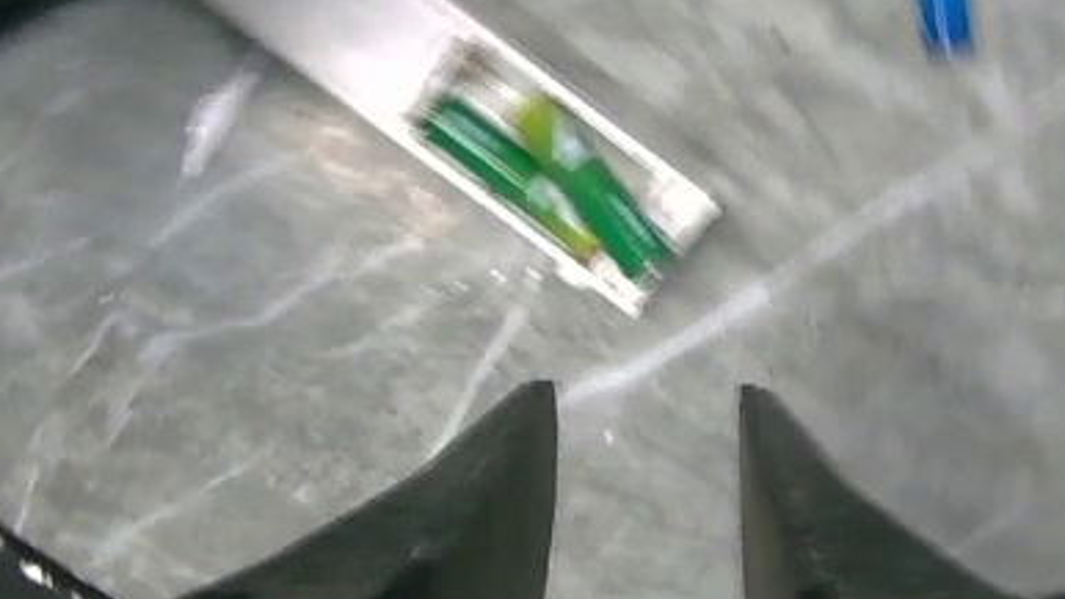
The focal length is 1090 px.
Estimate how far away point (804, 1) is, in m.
0.231
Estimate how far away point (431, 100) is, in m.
0.216
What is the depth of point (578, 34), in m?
0.235
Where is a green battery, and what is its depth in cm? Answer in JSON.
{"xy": [456, 128], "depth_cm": 21.8}
